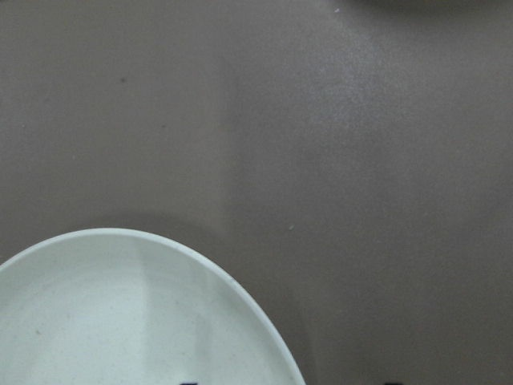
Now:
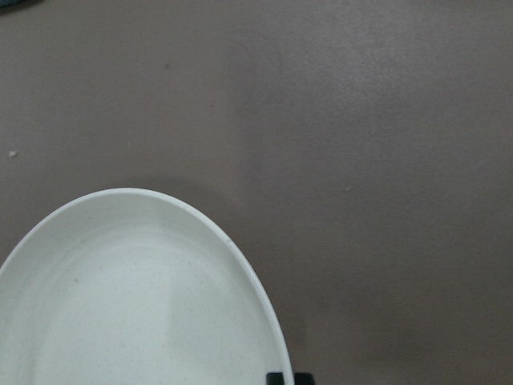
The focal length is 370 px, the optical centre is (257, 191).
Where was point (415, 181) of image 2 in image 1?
[348, 229]
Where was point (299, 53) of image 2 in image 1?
[248, 83]
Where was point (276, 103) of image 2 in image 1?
[220, 133]
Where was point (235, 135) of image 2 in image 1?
[175, 162]
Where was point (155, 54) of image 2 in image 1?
[104, 68]
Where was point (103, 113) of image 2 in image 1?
[43, 123]
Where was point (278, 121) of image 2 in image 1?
[220, 151]
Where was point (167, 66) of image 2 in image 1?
[114, 81]
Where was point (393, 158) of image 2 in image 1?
[329, 202]
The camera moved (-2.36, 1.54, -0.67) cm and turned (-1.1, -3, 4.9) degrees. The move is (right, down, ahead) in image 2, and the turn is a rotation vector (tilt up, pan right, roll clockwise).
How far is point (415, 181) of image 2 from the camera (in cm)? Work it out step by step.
Same point in image 1: (348, 229)
Lens distortion: small
With the camera's turn undone = (348, 229) rotated by (1.1, 3, -4.9) degrees = (371, 214)
Shift in x = 371 - 415 = -44 px
Pixels from centre = 371 - 257 = 114 px
Depth = (focal length * move right - pixels from centre * move ahead) / shift = (370 * (-2.36) - 114 * (-0.67)) / (-44) = (-873.2 - (-76.38)) / (-44) = -796.82 / (-44) = 18.1 cm
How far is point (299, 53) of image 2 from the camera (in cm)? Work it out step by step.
Same point in image 1: (248, 83)
Lens distortion: small
With the camera's turn undone = (248, 83) rotated by (1.1, 3, -4.9) degrees = (258, 76)
Shift in x = 258 - 299 = -41 px
Pixels from centre = 258 - 257 = 1 px
Depth = (focal length * move right - pixels from centre * move ahead) / shift = (370 * (-2.36) - 1 * (-0.67)) / (-41) = (-873.2 - (-0.67)) / (-41) = -872.53 / (-41) = 21.3 cm
